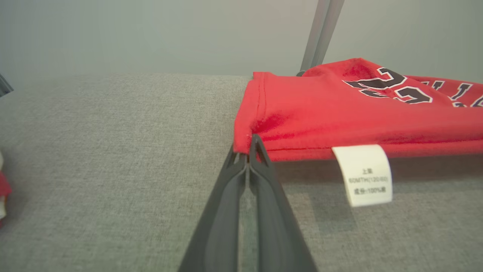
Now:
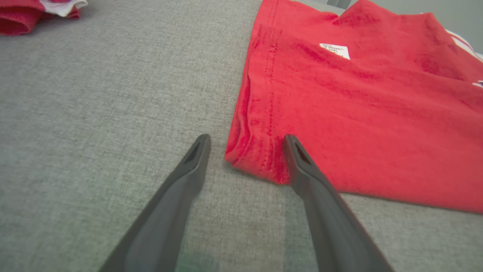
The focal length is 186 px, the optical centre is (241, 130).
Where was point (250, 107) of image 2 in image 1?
moved
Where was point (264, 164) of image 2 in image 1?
moved
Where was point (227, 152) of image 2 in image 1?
moved
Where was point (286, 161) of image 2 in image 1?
moved
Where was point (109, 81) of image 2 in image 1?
out of view
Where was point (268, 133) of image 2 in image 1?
moved
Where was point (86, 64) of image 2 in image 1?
out of view
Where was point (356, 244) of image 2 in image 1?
on the gripper
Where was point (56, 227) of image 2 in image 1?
out of view
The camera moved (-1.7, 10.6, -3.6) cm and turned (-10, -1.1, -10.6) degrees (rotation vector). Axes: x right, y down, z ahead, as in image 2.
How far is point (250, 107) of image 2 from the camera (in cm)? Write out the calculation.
Same point in image 1: it moved, so can't triangulate
Depth by eye ≈ 11.1 cm
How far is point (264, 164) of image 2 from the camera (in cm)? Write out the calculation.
Same point in image 1: it moved, so can't triangulate
Depth by eye ≈ 9.5 cm
